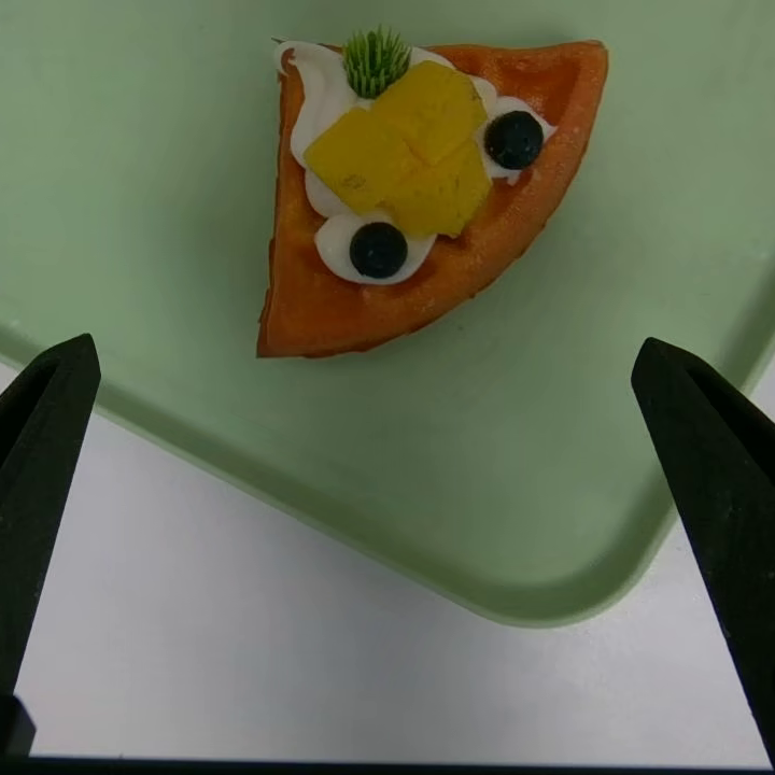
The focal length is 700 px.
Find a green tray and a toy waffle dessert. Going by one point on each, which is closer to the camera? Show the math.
Green tray: pixel (2, 152), depth ≈ 23.2 cm
Toy waffle dessert: pixel (433, 136), depth ≈ 15.1 cm
Comparison: 15.1 < 23.2
Answer: toy waffle dessert
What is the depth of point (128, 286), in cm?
22.8
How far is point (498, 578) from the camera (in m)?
0.213
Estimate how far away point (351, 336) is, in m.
0.181
